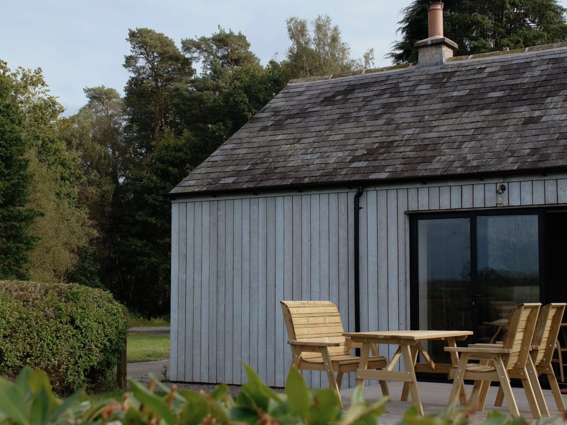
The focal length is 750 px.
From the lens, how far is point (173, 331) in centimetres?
1076

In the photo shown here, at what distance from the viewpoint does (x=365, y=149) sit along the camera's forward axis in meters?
10.5

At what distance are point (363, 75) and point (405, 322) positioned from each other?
5086 millimetres

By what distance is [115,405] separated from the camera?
55.2 inches

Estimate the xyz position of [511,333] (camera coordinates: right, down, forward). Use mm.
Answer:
(1852, 986, 6192)

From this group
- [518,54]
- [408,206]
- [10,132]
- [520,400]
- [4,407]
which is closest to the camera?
[4,407]

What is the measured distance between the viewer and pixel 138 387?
1.31m

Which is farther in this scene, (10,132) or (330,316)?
(10,132)

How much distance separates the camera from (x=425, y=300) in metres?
9.31

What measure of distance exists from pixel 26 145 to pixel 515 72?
18.4 m

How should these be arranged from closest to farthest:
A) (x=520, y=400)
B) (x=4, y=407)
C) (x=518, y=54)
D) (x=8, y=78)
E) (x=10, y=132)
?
(x=4, y=407) → (x=520, y=400) → (x=518, y=54) → (x=10, y=132) → (x=8, y=78)

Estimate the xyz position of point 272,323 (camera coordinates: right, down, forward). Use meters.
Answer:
(-0.14, 1.50, 10.09)

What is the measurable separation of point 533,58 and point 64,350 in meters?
7.86

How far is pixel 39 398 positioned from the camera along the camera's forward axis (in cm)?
124

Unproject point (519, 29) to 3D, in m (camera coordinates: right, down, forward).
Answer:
(8.66, -6.70, 27.93)

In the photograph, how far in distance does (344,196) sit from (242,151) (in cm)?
241

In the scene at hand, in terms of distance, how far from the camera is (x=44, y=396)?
1.24 m

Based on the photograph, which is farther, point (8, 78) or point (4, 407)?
point (8, 78)

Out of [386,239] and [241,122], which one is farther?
[241,122]

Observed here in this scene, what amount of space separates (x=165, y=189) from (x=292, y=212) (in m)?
21.5

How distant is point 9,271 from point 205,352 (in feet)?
52.3

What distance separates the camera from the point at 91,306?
370 inches

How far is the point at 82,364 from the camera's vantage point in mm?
9147
